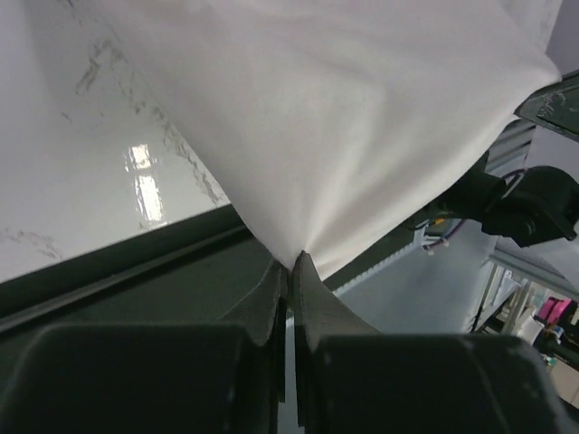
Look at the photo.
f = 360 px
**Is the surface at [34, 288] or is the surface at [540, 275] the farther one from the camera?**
surface at [540, 275]

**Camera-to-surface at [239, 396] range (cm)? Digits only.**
3.9

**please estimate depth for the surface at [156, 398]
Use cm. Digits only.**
3.0

